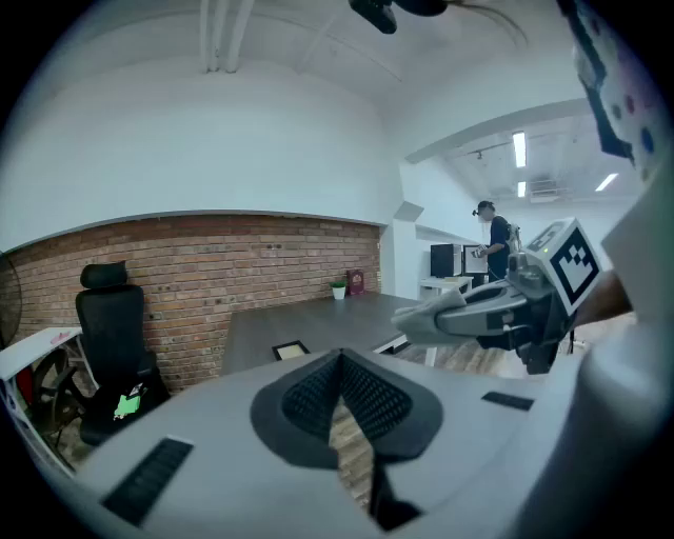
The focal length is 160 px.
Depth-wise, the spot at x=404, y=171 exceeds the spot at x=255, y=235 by 32 cm.
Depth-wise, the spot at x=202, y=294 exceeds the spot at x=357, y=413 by 80 cm.
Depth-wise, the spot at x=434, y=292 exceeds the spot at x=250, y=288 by 100 cm.
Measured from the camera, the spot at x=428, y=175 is 201 cm away.
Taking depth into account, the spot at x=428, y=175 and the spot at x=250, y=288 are 271 cm apart.
